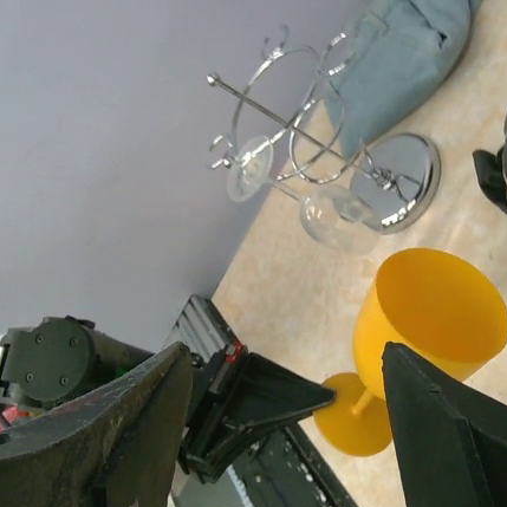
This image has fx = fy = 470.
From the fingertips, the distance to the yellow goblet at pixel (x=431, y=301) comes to 0.144 m.
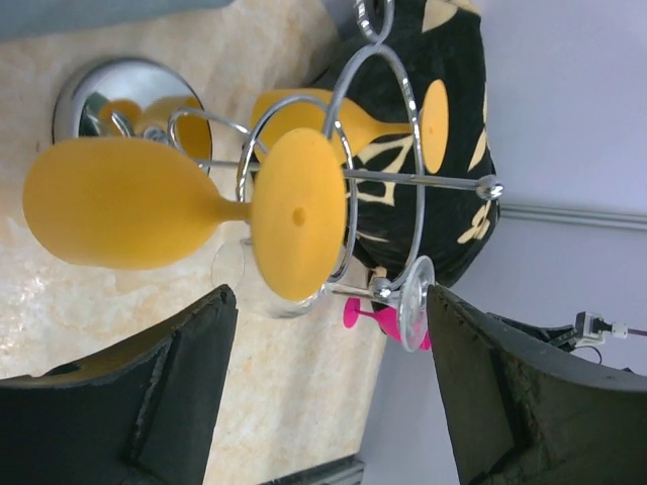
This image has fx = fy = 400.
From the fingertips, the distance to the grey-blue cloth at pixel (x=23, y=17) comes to 0.281 m.
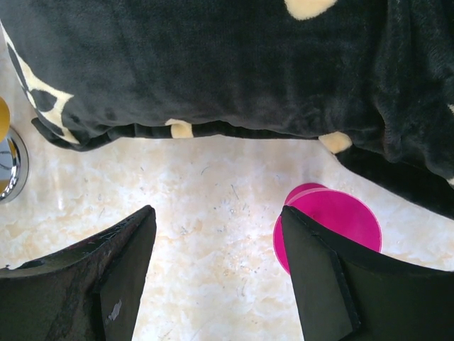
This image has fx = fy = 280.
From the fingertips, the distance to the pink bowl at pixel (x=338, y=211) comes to 0.119 m.
